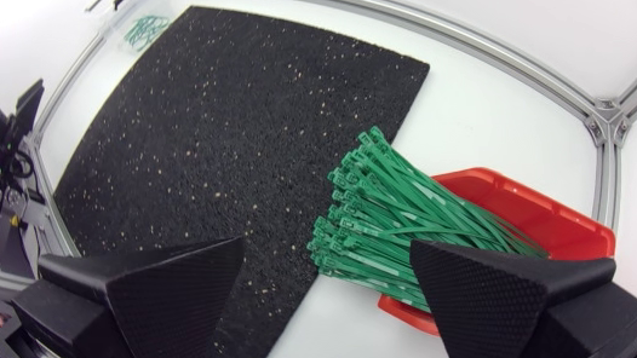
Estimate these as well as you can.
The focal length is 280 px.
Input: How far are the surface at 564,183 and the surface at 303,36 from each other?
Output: 19.7 inches
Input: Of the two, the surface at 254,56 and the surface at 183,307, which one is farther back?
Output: The more distant is the surface at 254,56.
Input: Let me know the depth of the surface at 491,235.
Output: Approximately 9.5 inches.
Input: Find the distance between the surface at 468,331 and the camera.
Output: 2.4 inches, roughly.
